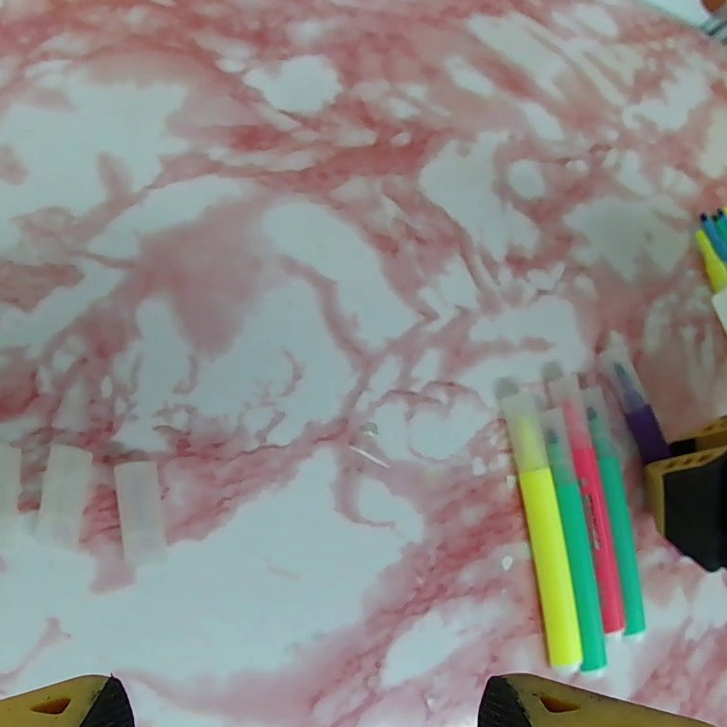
Prompt: Sorting by position in the frame with the lowest in the image listed first, which of the yellow pen @ <554, 578> or the purple pen @ <641, 418> comes first?
Response: The yellow pen

Prompt: Suppose the right side of the image were blacked out. Would the yellow pen @ <554, 578> be hidden?
Response: Yes

Prompt: On which side of the yellow pen @ <554, 578>, right or left as the camera sees it, should a brace go so it doesn't tip when the gripper pushes it sideways?
Response: Right

Prompt: With the least rotation, the arm should get the purple pen @ <641, 418> off the edge of the image. Should the camera yaw left or right?
Response: Left

